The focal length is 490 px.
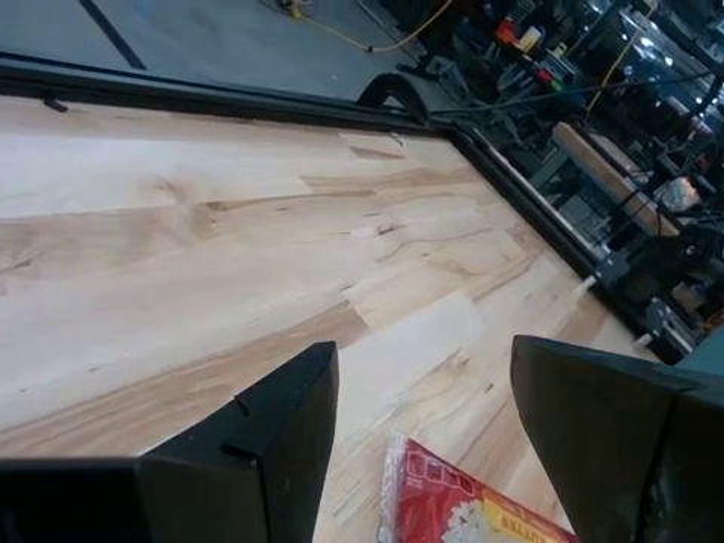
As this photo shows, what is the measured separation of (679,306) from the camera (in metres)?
0.664

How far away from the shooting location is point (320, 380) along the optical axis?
8.7 cm

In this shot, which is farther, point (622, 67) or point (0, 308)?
point (622, 67)

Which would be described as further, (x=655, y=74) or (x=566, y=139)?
(x=655, y=74)

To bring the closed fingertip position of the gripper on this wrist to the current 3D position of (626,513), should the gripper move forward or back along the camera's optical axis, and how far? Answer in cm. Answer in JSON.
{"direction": "back", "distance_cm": 4.5}

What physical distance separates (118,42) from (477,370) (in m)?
1.999

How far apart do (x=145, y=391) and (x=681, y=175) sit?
75.05 inches

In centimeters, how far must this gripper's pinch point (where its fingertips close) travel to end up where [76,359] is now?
17.4

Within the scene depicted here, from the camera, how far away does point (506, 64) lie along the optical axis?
10.995 feet

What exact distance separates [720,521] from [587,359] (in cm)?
3.5

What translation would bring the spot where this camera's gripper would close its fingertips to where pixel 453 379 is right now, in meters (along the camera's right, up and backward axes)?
(0.054, -0.060, -0.251)

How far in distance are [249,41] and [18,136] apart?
8.034 ft

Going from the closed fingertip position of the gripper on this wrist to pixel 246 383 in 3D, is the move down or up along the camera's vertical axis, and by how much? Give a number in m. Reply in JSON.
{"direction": "down", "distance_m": 0.038}

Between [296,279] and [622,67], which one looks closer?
[296,279]

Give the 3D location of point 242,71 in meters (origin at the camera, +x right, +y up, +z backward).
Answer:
(-0.515, 0.860, -2.124)

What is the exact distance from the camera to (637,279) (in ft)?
2.246

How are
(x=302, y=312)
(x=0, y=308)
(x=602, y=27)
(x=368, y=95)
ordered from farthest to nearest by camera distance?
(x=602, y=27)
(x=368, y=95)
(x=302, y=312)
(x=0, y=308)

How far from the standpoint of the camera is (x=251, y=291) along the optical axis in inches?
11.95

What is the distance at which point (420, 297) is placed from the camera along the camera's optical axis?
0.413 m

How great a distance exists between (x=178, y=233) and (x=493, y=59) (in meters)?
3.549

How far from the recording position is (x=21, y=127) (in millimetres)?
287

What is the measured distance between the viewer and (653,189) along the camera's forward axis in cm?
169.1

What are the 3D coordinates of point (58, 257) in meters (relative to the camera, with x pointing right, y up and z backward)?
(-0.149, 0.007, -0.244)

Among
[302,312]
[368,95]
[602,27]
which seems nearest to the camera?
[302,312]

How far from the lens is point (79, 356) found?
216 millimetres

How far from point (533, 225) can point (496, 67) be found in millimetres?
3037

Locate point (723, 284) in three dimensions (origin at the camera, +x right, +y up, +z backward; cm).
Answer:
(49.9, -1.8, -65.1)
